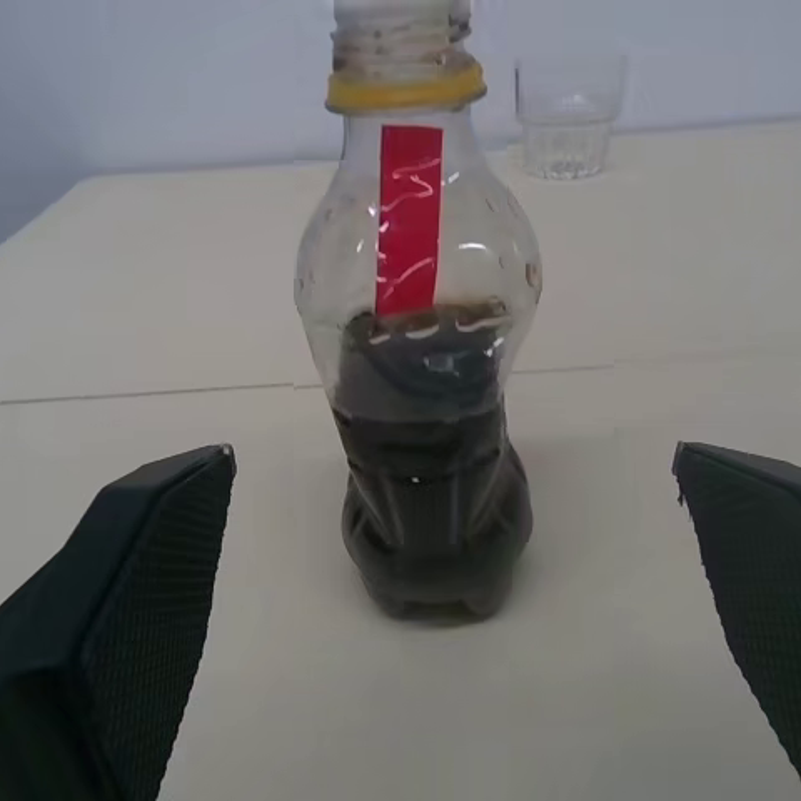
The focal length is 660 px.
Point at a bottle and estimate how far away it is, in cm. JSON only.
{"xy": [421, 262], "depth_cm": 14.0}
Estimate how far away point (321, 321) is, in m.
0.15
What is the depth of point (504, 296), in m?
0.15
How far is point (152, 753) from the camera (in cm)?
7.0
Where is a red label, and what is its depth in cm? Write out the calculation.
Position in the image: (409, 217)
Edge pixels: (406, 310), (413, 127)
Size in pixels = sqrt((413 - 406)^2 + (310 - 127)^2) = 183 px
Physical size: about 3.7 cm
Distance from the camera = focal length * physical size / size in pixels = 660 * 3.7 / 183 = 13.3 cm
